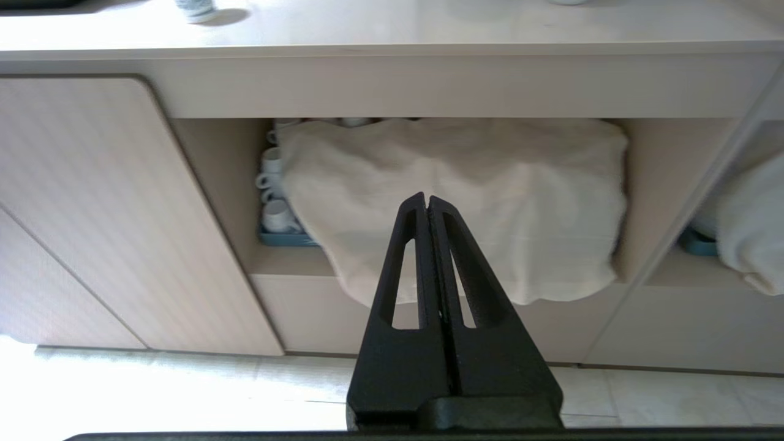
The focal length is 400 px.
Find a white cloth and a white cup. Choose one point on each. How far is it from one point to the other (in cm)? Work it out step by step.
White cloth: pixel (527, 173), depth ~ 76.1 cm
White cup: pixel (278, 221), depth ~ 89.5 cm
Offset across the image ~ 52.0 cm
Depth offset = 89.5 - 76.1 = 13.4 cm
Straight-line distance = sqrt(offset across the image**2 + depth offset**2) = sqrt(52.0**2 + 13.4**2) = 53.7 cm
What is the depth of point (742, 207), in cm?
75.3
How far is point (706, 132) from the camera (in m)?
0.594
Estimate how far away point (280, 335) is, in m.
1.073
